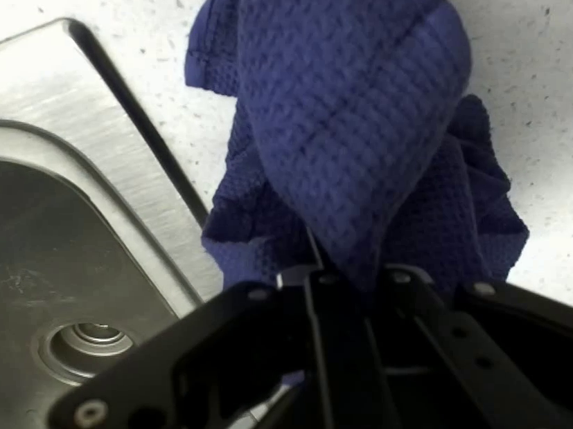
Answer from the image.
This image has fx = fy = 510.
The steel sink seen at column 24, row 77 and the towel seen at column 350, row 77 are 0.15 metres apart.
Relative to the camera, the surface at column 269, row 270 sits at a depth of 0.15 metres.
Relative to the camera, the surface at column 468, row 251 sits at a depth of 0.15 metres.
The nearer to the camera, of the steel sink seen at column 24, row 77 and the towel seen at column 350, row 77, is the towel.
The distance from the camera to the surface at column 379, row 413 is 0.08 metres.
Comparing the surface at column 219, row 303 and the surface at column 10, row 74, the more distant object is the surface at column 10, row 74.
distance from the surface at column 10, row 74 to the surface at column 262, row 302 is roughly 0.16 metres
